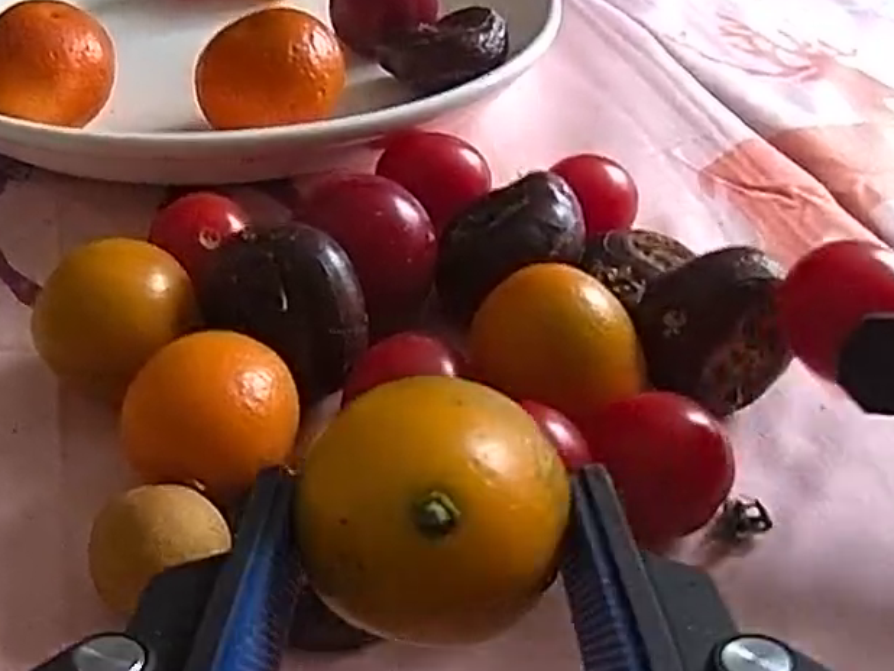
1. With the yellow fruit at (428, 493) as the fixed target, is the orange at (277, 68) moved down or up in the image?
Down
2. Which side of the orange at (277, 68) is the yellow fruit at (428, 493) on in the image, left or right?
Right
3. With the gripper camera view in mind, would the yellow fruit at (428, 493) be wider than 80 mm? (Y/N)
N
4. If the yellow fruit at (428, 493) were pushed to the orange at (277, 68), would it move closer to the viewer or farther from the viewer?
Farther
